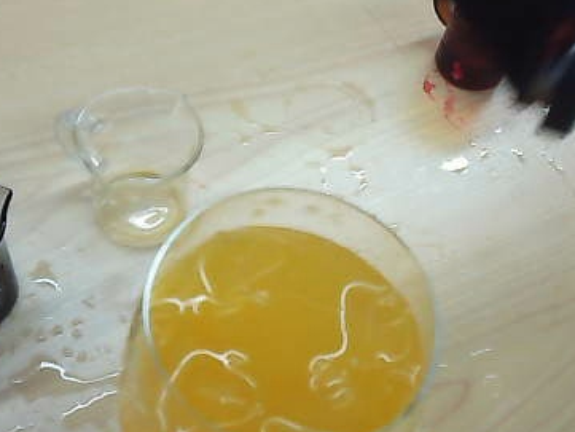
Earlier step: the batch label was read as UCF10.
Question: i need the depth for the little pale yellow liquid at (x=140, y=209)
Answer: 15.7 inches

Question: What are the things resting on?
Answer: They are on a light, wood-look tabletop that is wet in places.

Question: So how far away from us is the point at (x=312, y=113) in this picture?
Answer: 18.2 inches

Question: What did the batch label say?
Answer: The batch label said UCF10.

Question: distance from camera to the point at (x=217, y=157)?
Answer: 16.9 inches

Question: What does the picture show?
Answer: A large clear container of cloudy orange-yellow liquid stands near a small glass cup with a little liquid in it, with dark objects at the edges of a wet table.

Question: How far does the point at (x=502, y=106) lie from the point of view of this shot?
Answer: 19.4 inches

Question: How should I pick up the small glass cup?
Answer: Grip it gently by its handle and keep it upright so the liquid inside doesn't spill.

